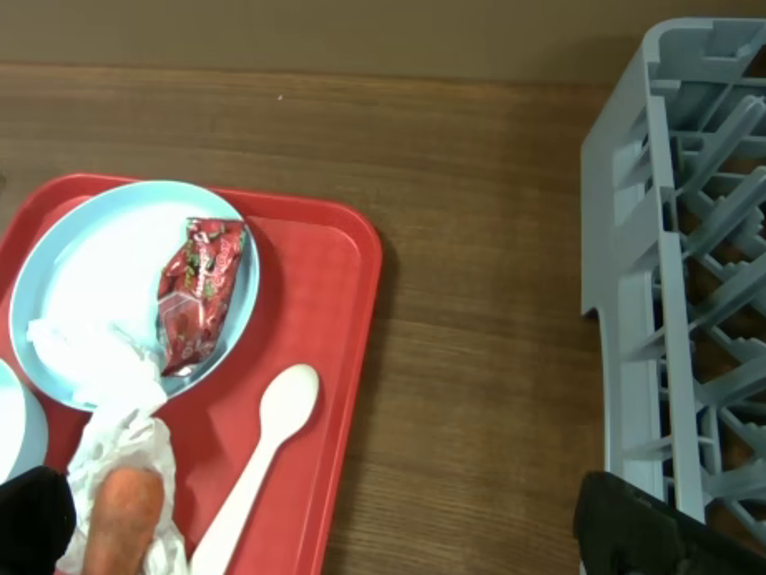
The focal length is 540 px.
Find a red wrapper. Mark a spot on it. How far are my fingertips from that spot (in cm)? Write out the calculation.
Where the fingertips would meet: at (318, 495), depth ≈ 9.5 cm
Red wrapper: at (198, 280), depth ≈ 38.0 cm
Ahead = object depth − fingertip depth = 38.0 − 9.5 = 28.5 cm
Right of the fingertips ≈ -8.5 cm
Down from the fingertips ≈ -4.7 cm
Distance = √(ahead² + right² + down²) = √(28.5² + (-8.5)² + (-4.7)²) = 30.1 cm
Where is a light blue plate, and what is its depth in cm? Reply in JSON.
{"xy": [87, 281], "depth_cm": 41.1}
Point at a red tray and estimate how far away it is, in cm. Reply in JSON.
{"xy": [316, 238], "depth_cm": 40.6}
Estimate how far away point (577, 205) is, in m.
0.399
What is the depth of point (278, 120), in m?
0.468
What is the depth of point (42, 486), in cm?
8.6
